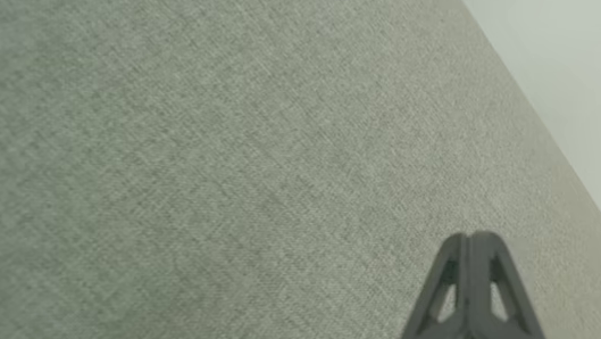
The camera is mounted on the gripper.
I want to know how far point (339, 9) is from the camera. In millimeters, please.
about 322 mm

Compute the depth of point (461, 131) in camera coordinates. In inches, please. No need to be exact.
about 14 in

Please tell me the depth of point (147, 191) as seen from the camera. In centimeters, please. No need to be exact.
about 19 cm

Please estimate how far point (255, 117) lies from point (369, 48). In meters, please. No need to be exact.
about 0.12 m

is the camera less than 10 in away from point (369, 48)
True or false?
false

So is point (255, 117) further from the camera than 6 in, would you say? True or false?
true

